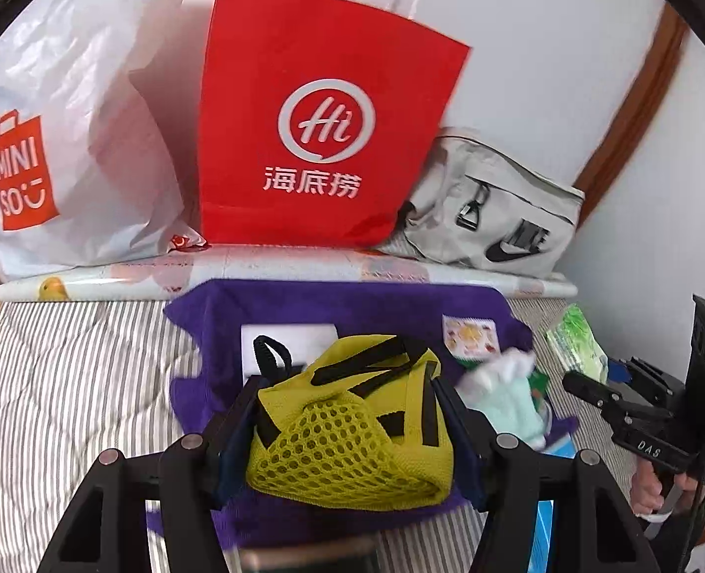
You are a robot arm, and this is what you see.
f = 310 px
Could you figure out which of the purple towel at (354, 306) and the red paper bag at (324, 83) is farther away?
The purple towel is the farther one.

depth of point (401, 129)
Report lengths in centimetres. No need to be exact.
About 26 centimetres.

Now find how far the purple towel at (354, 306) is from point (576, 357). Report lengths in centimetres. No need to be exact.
Straight line: 21 centimetres.

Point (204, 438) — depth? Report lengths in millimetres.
Looks like 71 millimetres.

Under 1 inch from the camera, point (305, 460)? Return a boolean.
false

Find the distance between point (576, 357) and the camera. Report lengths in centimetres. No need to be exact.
Looks like 18 centimetres.

